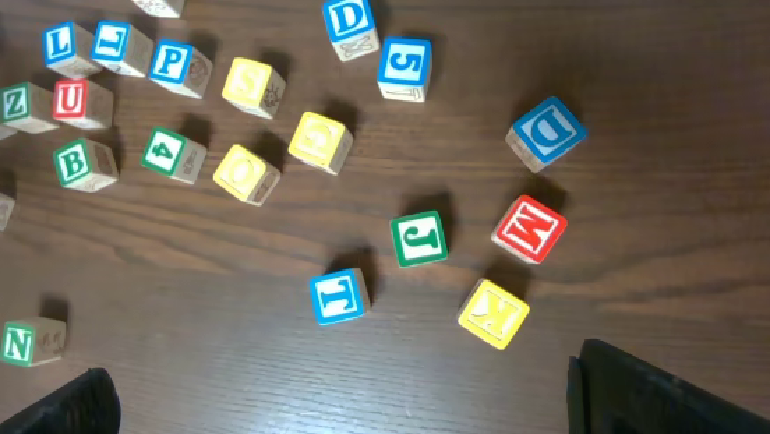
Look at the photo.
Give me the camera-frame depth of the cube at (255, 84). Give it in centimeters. approx. 30.8 cm
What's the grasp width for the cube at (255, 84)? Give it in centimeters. approx. 3.9 cm
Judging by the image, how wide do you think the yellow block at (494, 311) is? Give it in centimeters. approx. 3.1 cm
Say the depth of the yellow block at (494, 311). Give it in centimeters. approx. 26.0 cm
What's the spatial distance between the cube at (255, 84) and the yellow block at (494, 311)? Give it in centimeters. approx. 21.2 cm
